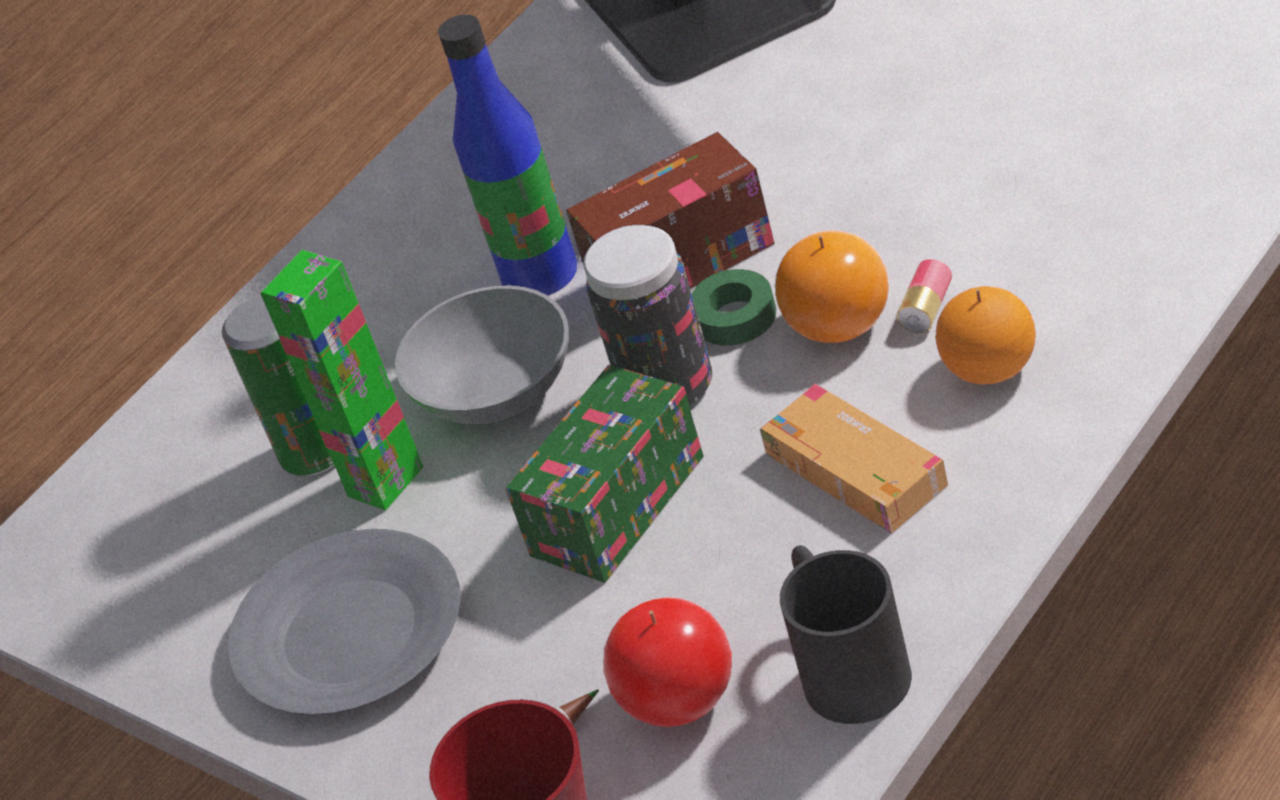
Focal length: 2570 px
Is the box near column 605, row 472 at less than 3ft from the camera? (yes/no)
no
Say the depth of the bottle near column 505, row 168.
Approximately 6.0ft.
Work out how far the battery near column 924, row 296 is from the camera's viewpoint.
Around 5.9ft.
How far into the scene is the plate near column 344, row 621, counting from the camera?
Maybe 5.7ft.
